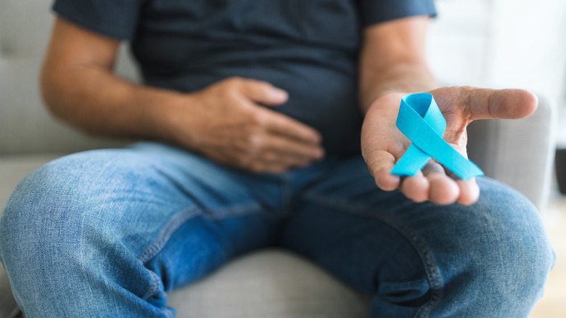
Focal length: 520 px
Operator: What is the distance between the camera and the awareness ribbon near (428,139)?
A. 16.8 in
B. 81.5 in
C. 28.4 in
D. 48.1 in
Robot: A. 16.8 in
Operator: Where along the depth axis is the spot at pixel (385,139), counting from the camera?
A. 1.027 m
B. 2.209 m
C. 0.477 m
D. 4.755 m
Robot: C. 0.477 m
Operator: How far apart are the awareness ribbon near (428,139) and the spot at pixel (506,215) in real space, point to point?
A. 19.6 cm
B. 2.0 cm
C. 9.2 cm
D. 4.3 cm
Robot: A. 19.6 cm
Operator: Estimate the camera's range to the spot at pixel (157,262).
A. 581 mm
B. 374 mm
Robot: A. 581 mm
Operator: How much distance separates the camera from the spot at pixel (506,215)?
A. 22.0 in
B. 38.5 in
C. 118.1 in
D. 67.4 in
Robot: A. 22.0 in
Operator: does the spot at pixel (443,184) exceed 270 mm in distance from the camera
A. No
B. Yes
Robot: B. Yes
